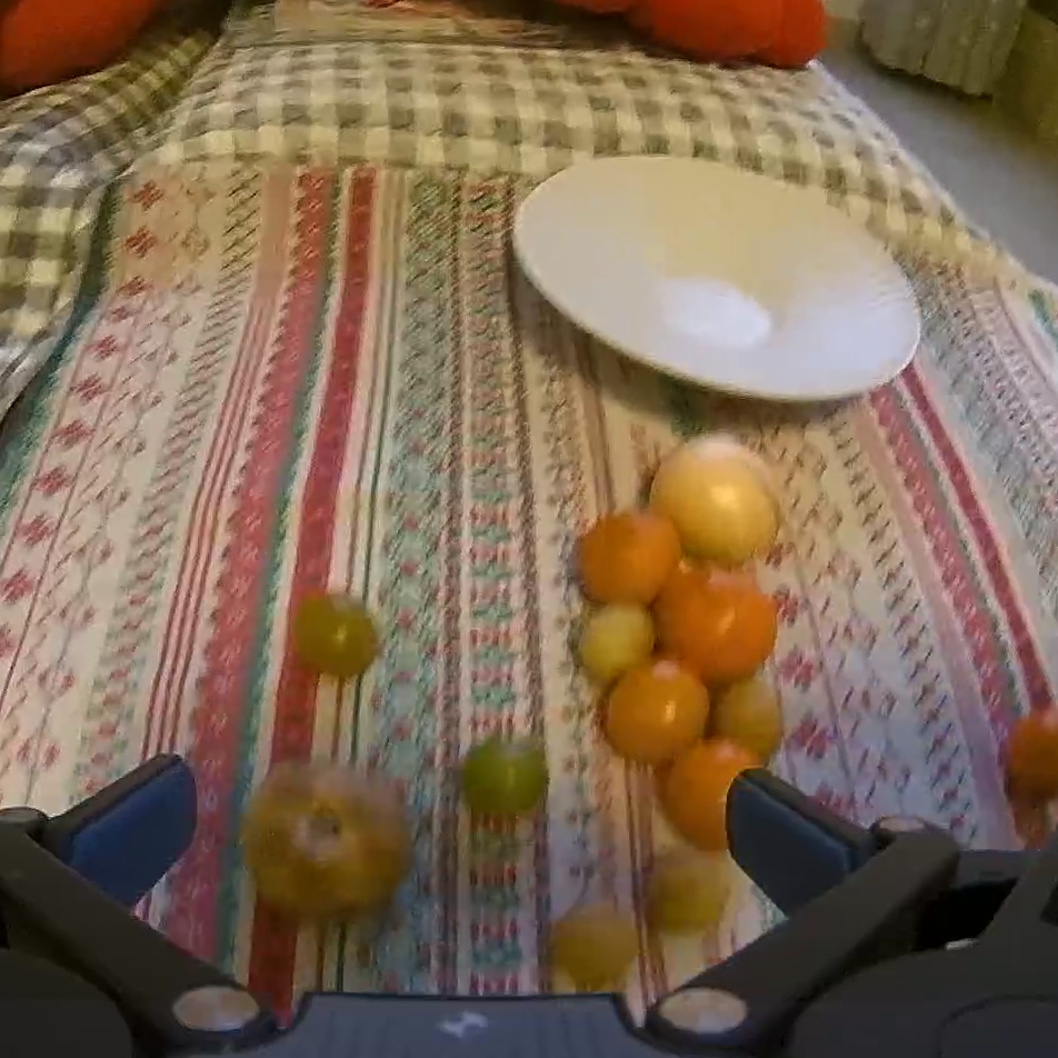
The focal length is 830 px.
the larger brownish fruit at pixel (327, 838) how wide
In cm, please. 4 cm
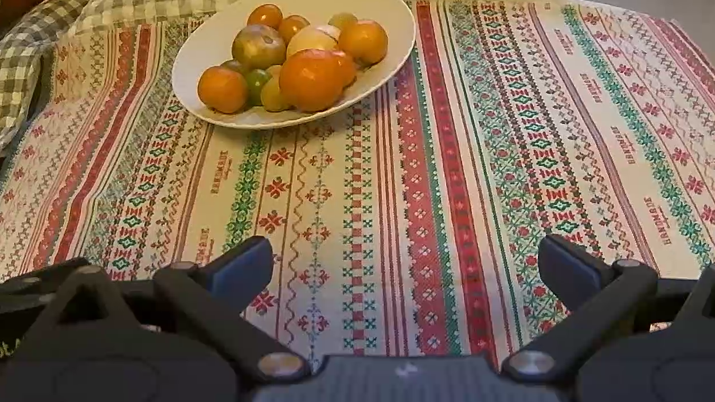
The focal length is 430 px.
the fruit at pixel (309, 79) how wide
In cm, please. 4 cm
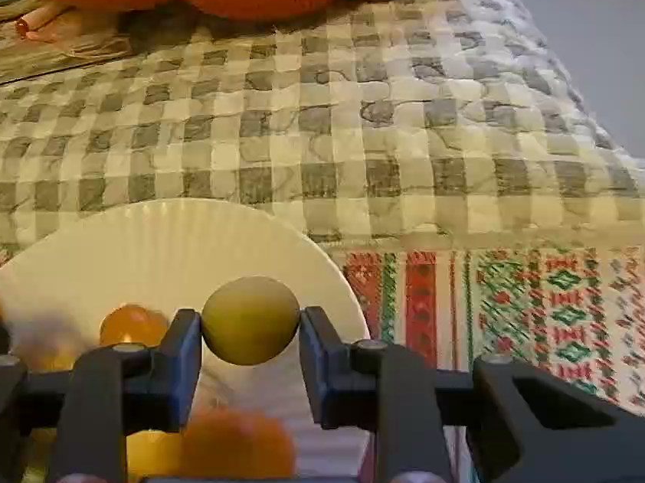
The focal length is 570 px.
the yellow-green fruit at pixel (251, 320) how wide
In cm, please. 2 cm
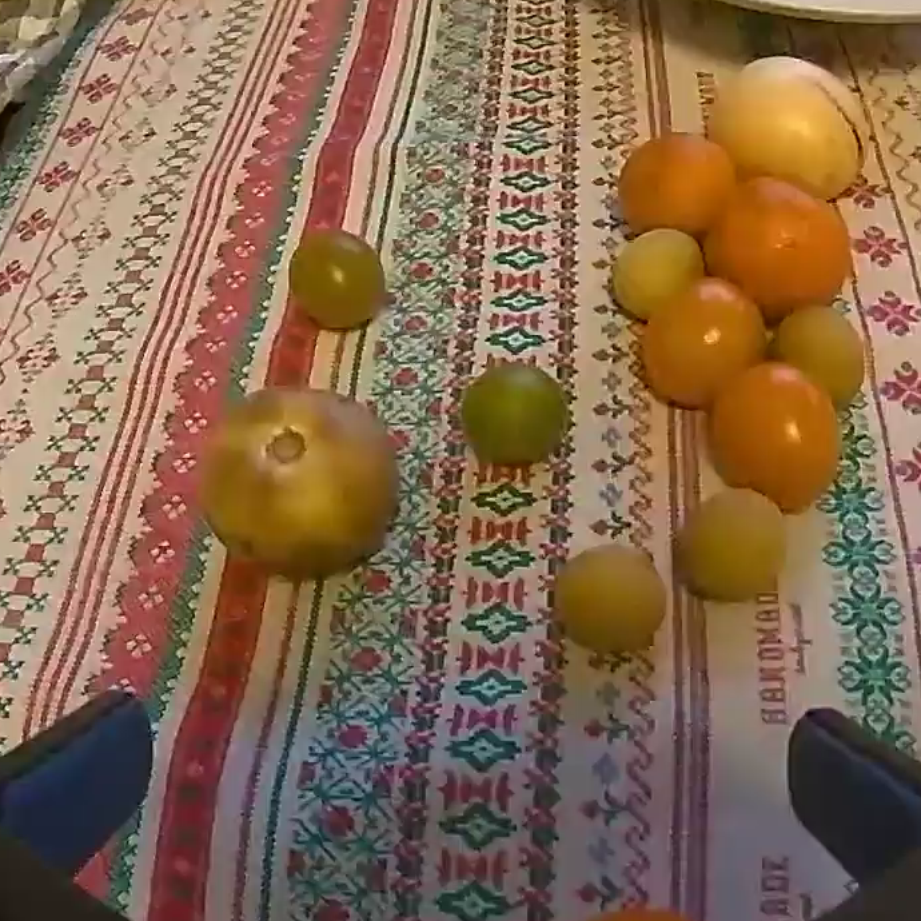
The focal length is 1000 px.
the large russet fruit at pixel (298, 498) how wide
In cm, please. 5 cm
